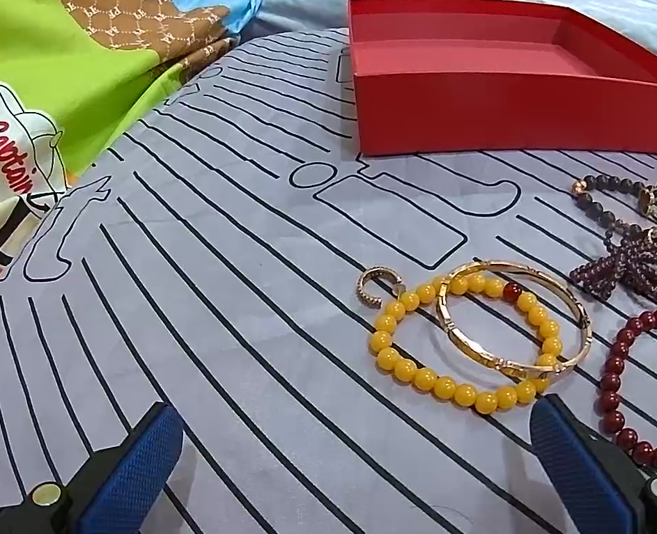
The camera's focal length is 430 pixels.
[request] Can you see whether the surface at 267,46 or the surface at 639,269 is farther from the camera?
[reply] the surface at 267,46
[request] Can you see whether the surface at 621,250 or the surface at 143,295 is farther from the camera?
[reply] the surface at 143,295
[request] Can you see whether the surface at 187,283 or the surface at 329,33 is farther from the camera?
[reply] the surface at 329,33
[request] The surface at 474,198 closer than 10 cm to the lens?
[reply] no
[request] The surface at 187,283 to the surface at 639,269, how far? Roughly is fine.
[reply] 20 cm
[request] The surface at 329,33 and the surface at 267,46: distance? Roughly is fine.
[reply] 7 cm
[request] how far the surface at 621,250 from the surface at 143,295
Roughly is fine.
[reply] 21 cm
